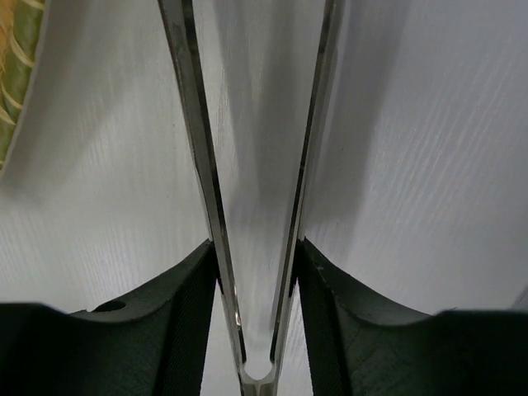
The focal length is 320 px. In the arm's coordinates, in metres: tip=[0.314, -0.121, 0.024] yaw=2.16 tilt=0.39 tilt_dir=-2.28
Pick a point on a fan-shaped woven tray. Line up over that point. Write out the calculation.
Fan-shaped woven tray: at (21, 16)
Where the gripper would land: (258, 231)
Error right in the picture ≈ -0.063 m
Error up in the picture ≈ 0.090 m
Picture right, in the arm's axes = (cos(yaw), sin(yaw)) = (cos(2.16), sin(2.16)) = (-0.556, 0.831)
Picture up, in the arm's axes = (-sin(yaw), cos(yaw)) = (-0.831, -0.556)
Move = error right · picture right + error up · picture up = -0.063 · (-0.556, 0.831) + 0.090 · (-0.831, -0.556) = (-0.040, -0.102) m
Goal = tip + move = (0.314, -0.121) + (-0.040, -0.102) = (0.274, -0.223) m
Length of the move = √((-0.040)² + (-0.102)²) = 0.110 m
Lined up before the move (within 0.02 m)? 0.110 ≥ 0.02, so no
